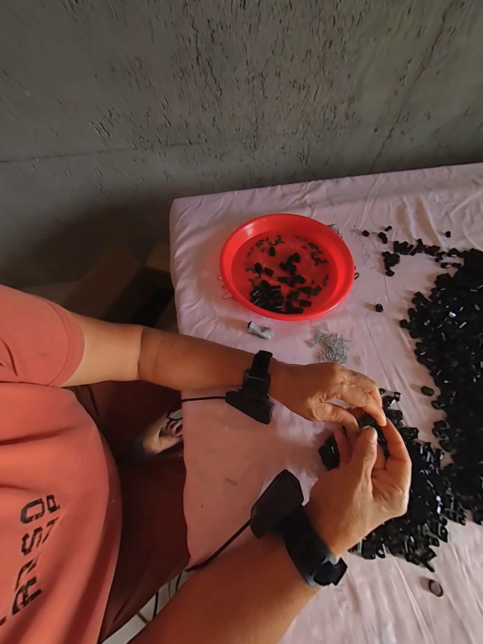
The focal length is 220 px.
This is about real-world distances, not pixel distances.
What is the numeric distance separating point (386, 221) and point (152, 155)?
2.089 ft

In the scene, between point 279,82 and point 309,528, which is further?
point 279,82

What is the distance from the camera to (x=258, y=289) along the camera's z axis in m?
0.43

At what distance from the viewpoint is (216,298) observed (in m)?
0.43

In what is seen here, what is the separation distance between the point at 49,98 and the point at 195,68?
322mm

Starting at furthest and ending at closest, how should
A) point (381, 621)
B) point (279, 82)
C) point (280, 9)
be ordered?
point (279, 82)
point (280, 9)
point (381, 621)

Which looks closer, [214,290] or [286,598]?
[286,598]

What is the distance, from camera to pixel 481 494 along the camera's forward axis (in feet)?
0.93

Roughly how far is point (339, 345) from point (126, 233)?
836mm

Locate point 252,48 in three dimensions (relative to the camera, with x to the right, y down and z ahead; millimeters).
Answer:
(25, -595, 477)

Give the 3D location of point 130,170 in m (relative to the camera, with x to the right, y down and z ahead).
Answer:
(-0.322, -0.440, 0.637)

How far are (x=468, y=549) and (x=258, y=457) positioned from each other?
0.27 meters

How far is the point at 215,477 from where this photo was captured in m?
0.31

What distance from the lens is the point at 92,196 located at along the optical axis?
0.69 m

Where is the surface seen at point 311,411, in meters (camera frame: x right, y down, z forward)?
(0.086, 0.110, 0.269)

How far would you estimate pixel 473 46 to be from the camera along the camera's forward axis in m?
0.54

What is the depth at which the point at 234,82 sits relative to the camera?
1.709 feet

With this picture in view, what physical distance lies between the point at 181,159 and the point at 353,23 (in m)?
0.48

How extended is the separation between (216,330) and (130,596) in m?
0.39

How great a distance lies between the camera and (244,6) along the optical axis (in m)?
0.43

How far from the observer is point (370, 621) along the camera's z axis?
0.823 ft

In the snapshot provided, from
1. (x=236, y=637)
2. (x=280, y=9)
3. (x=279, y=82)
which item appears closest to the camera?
(x=236, y=637)

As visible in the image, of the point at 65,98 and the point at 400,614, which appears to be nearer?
the point at 400,614
